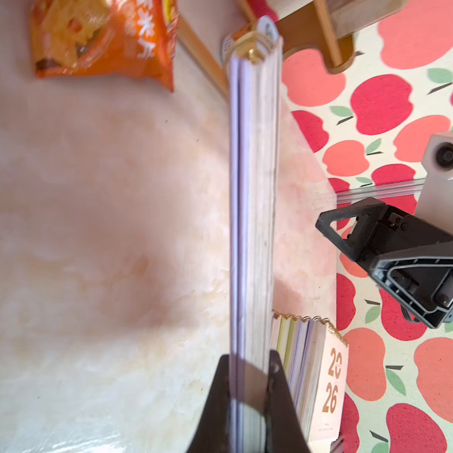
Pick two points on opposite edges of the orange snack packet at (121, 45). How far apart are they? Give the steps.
Actual size: about 12.2 cm
Opposite edges: (32, 45), (175, 45)
Size in pixels = 175 - 32 = 143 px
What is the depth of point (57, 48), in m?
0.184
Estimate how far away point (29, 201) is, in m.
0.174
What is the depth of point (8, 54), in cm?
17.2
